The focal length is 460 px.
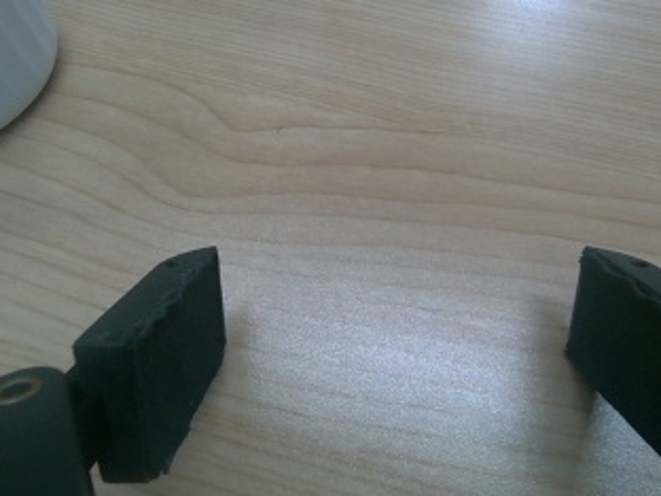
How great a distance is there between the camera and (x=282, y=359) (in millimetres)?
105

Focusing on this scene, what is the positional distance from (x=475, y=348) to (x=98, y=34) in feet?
0.52

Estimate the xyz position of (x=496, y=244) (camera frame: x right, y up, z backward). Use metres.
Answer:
(0.042, 0.001, -0.115)

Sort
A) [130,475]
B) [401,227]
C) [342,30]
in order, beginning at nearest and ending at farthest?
[130,475]
[401,227]
[342,30]

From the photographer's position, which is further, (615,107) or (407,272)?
(615,107)

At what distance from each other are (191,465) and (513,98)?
0.13 m

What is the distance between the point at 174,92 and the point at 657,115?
0.15 m

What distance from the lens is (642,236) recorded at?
0.372 feet

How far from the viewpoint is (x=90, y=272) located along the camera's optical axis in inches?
4.62

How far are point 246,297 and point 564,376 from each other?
7.5 centimetres

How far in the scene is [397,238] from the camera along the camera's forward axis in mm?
117

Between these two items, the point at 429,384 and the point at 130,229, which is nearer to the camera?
the point at 429,384

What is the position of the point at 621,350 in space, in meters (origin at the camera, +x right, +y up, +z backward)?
(0.048, -0.017, -0.073)

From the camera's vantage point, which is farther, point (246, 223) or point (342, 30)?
point (342, 30)

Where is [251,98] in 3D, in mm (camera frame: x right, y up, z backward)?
(-24, 46, -143)

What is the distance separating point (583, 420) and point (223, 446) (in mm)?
76

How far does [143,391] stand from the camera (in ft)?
0.21

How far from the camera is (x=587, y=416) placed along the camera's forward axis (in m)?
0.10

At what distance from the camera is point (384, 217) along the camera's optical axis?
0.395ft

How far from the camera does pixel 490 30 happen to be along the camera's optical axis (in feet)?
0.50

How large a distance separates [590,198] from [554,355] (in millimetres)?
46

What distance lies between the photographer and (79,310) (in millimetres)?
113

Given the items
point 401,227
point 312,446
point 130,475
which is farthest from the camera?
point 401,227
